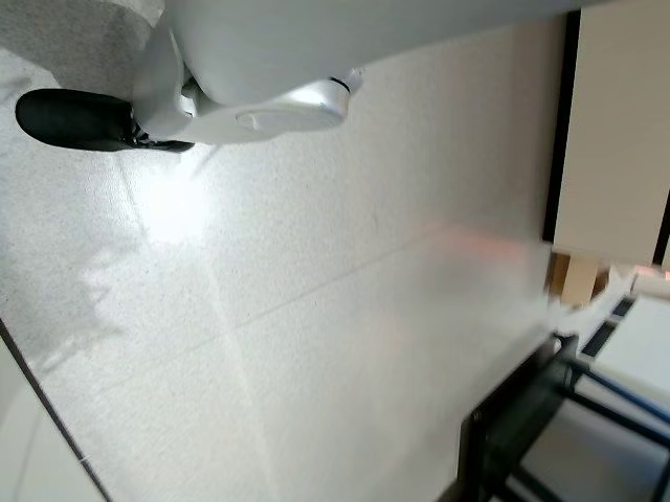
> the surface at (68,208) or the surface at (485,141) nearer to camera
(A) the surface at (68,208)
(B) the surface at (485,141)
A
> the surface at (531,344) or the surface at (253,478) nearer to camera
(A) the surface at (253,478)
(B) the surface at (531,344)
A
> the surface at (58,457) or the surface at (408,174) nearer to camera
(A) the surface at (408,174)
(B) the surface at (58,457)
B
